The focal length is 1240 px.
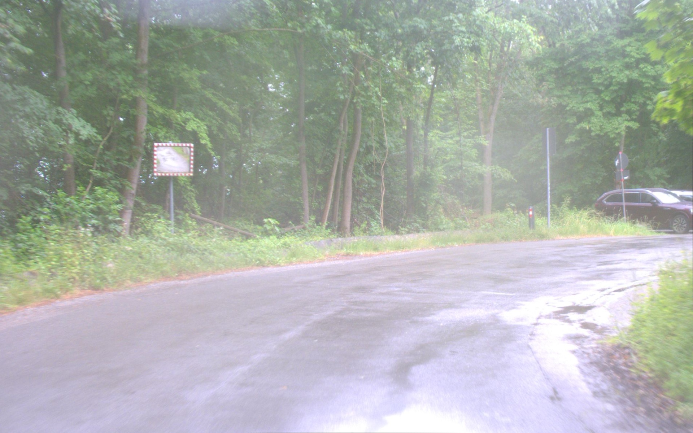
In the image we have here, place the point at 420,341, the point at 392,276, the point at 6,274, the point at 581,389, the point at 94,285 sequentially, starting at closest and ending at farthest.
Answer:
the point at 581,389 → the point at 420,341 → the point at 6,274 → the point at 94,285 → the point at 392,276

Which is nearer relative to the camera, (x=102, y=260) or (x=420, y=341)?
(x=420, y=341)

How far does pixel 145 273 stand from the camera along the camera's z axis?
19845mm

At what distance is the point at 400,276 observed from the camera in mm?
22267

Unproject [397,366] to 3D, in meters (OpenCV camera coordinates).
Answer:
(0.48, 1.38, 11.11)

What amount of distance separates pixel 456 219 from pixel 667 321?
26.3 metres

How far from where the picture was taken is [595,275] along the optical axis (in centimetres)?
2425

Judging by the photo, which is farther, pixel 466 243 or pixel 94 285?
pixel 466 243

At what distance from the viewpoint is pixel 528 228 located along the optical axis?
37066 millimetres

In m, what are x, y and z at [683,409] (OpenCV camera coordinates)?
(2.30, 1.33, 8.40)

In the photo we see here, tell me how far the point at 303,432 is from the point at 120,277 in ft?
37.3

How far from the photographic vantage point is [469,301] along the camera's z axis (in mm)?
18205

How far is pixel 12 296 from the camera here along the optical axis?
15.3 m

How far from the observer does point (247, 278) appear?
819 inches

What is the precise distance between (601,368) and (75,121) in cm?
2329

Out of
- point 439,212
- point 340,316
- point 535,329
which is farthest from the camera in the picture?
point 439,212

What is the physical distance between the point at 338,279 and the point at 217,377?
11.2 metres

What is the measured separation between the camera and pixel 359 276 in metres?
21.9

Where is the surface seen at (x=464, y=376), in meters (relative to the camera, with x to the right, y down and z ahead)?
(1.03, 1.40, 10.59)

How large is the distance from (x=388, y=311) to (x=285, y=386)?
6.60 metres

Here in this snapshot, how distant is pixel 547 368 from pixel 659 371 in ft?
4.40

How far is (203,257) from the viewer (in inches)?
910

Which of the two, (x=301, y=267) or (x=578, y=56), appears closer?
(x=301, y=267)
